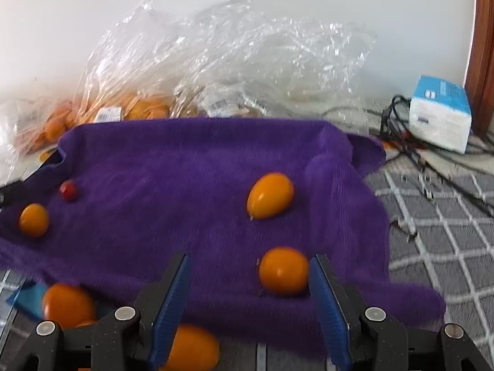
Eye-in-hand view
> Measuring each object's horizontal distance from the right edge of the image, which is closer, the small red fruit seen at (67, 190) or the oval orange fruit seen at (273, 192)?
the oval orange fruit
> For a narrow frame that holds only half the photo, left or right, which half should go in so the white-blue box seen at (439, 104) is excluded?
left
